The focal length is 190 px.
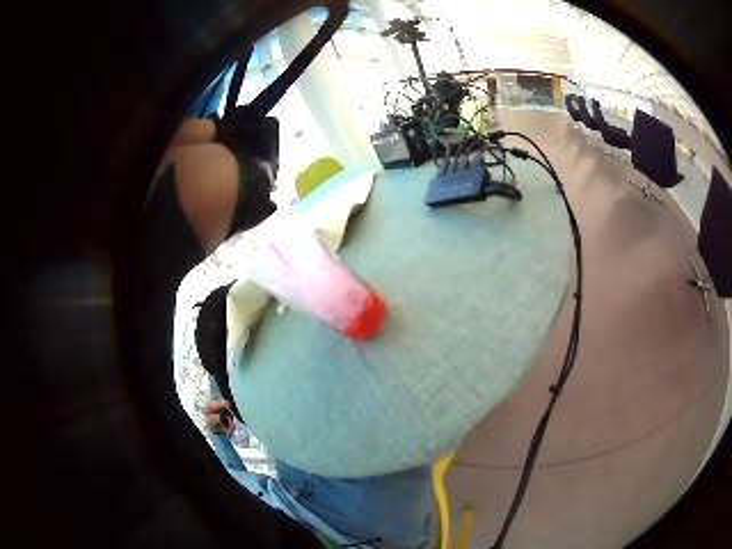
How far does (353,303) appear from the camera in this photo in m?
0.14

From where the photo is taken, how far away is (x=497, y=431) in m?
0.09

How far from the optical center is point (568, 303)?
0.12 m

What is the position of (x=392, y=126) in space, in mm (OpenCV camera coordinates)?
(-80, -326, 317)

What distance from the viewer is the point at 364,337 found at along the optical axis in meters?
0.15

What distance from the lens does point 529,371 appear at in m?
0.10

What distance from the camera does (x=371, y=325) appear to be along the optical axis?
0.497 ft

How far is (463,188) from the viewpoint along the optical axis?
0.21 meters

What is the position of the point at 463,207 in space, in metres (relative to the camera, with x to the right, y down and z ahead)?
(0.043, -0.089, 0.226)

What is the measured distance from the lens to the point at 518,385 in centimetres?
10.1

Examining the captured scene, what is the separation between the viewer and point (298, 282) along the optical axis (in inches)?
4.20

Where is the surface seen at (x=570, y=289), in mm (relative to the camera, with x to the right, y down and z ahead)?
(117, 10, 126)
